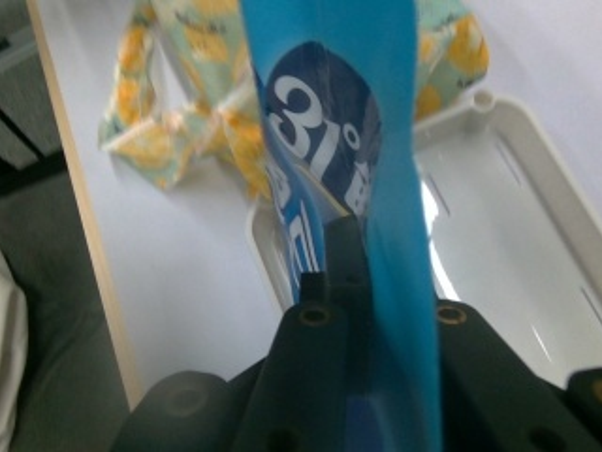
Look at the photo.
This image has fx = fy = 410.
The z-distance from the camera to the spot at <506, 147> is 29.3 cm.
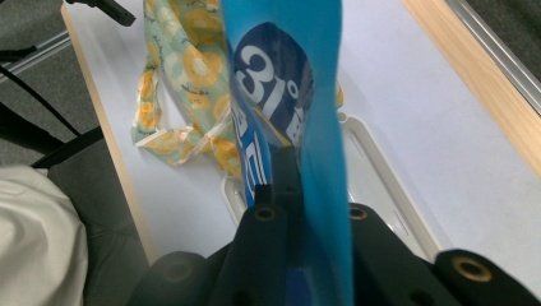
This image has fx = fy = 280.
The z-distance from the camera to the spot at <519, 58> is 103.2 cm.
